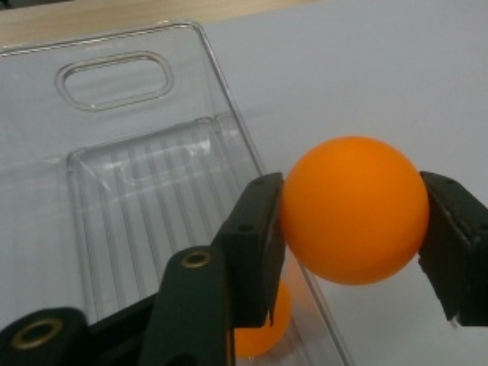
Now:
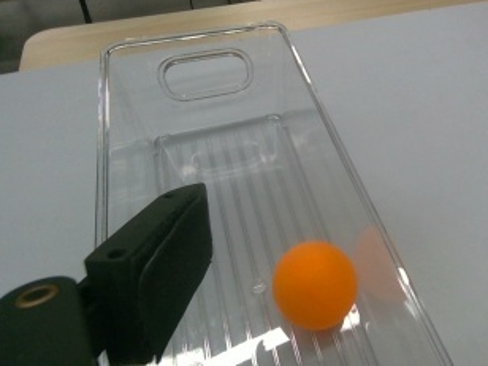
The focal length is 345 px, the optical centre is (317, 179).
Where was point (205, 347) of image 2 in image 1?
out of view
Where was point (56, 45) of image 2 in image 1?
out of view
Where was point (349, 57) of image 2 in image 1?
[285, 48]
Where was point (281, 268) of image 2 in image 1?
hidden
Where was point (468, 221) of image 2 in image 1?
hidden
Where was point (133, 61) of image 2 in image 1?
[20, 70]
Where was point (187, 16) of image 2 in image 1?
[105, 3]
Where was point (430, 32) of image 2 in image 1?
[369, 17]
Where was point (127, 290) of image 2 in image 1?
on the gripper
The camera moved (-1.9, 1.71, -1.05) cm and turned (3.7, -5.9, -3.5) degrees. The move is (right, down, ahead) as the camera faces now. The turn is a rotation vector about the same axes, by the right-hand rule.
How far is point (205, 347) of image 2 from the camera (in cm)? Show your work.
In image 1: out of view, so can't triangulate
Depth by eye ≈ 17.0 cm
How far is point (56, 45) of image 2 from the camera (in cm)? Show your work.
In image 1: out of view, so can't triangulate
Depth by eye ≈ 33.3 cm
